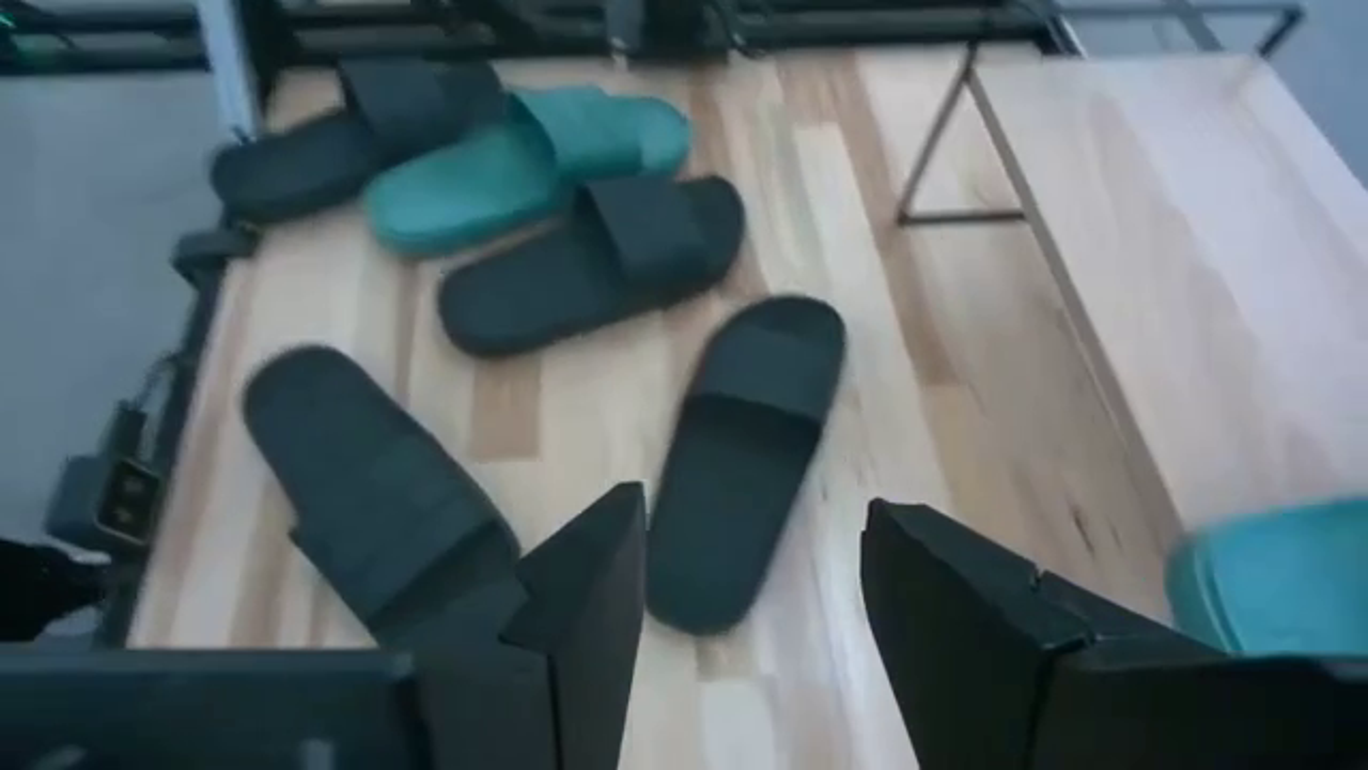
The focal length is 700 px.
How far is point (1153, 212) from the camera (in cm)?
37.9
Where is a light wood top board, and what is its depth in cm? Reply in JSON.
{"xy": [1200, 202], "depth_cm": 38.5}
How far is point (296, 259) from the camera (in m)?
0.526
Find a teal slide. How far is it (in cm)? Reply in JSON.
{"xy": [578, 135], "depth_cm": 51.4}
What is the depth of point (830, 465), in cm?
45.9
